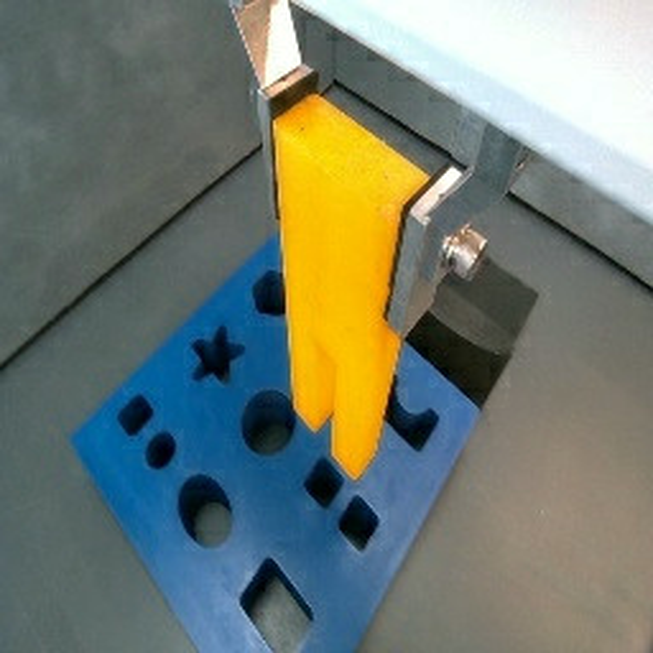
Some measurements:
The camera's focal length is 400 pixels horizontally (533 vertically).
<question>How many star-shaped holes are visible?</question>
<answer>There is one star-shaped hole.</answer>
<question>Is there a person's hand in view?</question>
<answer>No, no hand is visible.</answer>
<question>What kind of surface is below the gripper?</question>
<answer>It is a plain, smooth grey surface.</answer>
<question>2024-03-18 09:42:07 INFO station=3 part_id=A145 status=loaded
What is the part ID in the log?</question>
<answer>The part ID is A145.</answer>
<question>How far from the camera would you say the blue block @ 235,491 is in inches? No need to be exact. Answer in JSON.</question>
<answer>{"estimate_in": 11}</answer>
